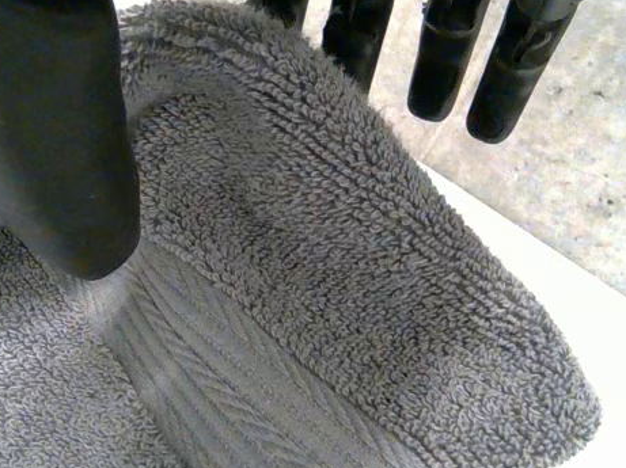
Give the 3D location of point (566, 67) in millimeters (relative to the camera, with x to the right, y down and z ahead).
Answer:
(279, -184, 607)

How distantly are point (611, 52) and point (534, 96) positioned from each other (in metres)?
0.084

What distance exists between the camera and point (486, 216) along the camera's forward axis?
0.646 m

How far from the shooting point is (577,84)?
1.981ft

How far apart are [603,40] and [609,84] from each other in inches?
1.85

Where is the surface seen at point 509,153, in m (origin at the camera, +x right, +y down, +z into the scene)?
(0.234, -0.095, 0.653)

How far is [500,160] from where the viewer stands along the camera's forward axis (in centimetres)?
66.1

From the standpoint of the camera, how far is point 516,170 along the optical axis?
0.653 m

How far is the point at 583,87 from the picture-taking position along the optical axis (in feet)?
1.975

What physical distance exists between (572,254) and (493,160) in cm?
14.2

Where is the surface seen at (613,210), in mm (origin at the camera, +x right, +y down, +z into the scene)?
(328, -25, 605)

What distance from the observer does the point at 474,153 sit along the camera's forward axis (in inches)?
26.63

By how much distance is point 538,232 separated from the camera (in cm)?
64.8

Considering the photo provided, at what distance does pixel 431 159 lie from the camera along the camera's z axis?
706 mm

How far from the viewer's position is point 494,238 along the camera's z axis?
602mm
